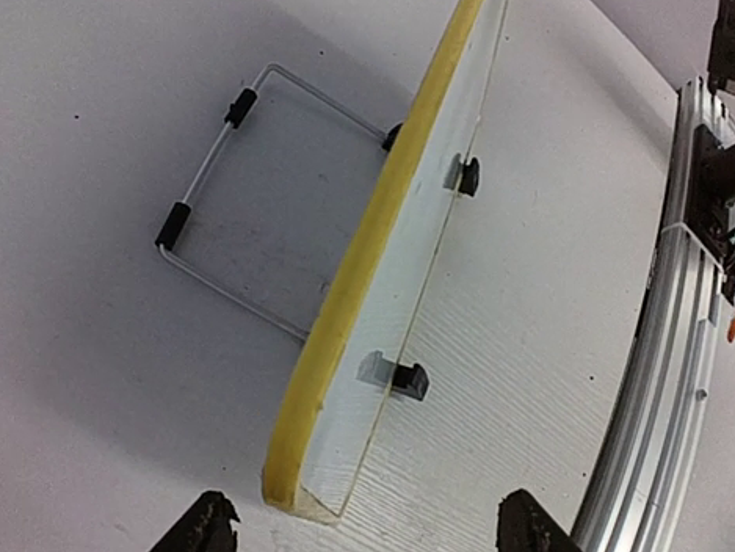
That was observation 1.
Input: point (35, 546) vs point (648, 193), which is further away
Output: The more distant is point (648, 193).
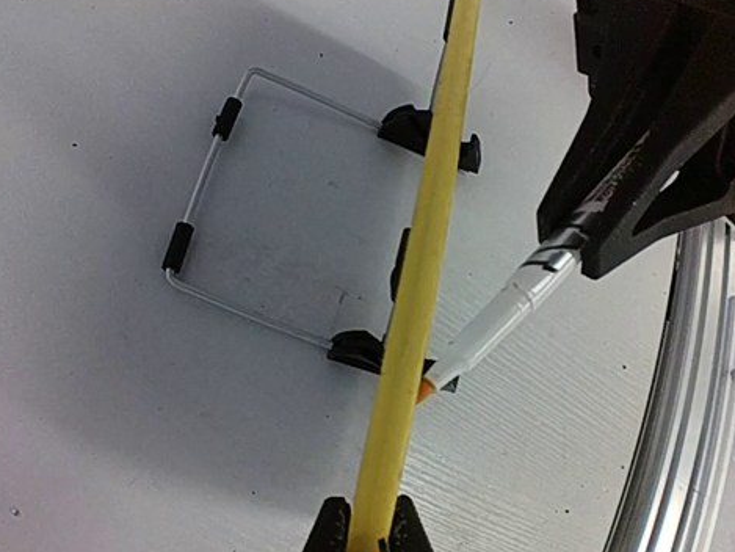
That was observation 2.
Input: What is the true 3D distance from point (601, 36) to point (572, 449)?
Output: About 27.4 cm apart.
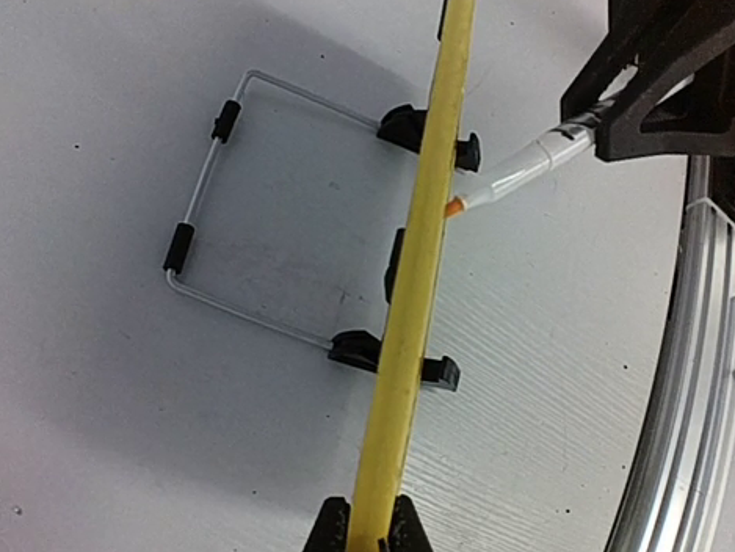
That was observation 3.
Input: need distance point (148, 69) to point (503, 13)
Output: My estimate is 34.1 cm.
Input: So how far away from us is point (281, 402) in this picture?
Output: 27.9 cm, roughly.
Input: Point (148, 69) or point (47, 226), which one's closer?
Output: That's point (47, 226).
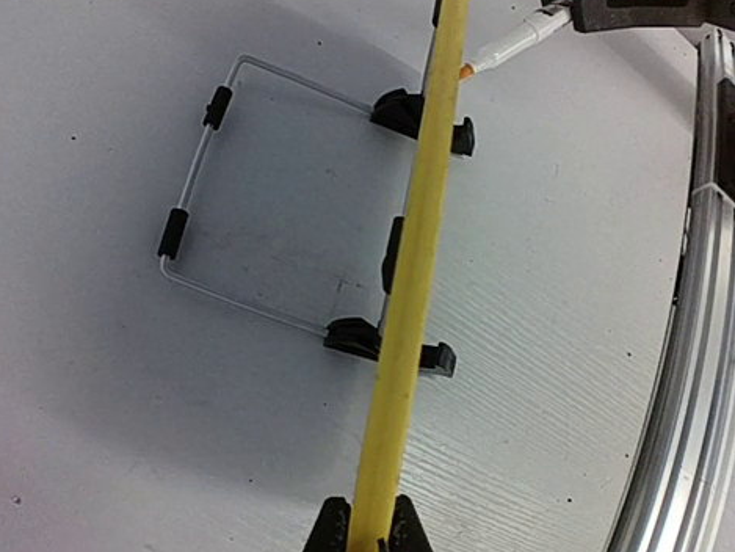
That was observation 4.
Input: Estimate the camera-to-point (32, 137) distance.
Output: Its depth is about 26.9 cm.
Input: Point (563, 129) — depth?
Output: It's roughly 41.8 cm from the lens.
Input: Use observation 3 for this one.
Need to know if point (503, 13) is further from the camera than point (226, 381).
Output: Yes.
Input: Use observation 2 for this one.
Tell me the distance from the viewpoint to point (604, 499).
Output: Approximately 33.2 cm.
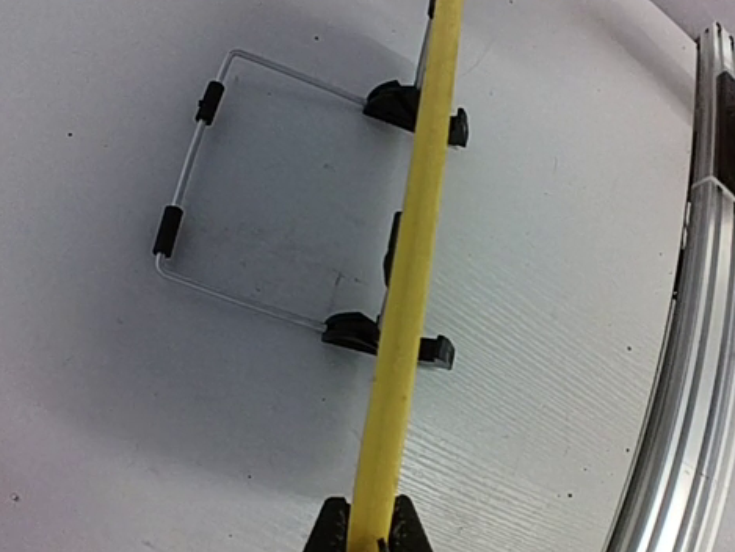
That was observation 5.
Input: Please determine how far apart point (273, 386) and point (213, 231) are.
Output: Just about 9.2 cm.
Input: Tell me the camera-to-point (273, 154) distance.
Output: Estimated at 31.6 cm.
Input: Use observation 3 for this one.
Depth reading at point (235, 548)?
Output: The camera is 24.5 cm from point (235, 548).
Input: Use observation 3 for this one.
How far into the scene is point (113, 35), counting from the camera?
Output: The camera is 31.1 cm from point (113, 35).
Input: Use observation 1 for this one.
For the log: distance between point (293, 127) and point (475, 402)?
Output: roughly 21.7 cm
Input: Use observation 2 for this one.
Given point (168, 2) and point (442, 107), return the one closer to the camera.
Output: The nearer one is point (442, 107).
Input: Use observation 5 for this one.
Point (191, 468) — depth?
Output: Close to 25.0 cm.
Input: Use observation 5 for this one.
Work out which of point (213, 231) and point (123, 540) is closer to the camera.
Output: I'd say point (123, 540).
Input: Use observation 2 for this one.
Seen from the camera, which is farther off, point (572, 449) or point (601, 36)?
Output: Looks like point (572, 449).
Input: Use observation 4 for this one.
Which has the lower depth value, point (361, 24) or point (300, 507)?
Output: Pretty sure it's point (300, 507).
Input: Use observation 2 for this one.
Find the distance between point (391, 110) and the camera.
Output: About 36.8 cm.
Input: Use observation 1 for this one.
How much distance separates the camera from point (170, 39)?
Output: Depth: 32.2 cm.
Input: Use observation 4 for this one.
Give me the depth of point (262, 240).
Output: Roughly 30.0 cm.
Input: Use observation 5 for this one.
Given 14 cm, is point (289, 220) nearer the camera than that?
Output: No.
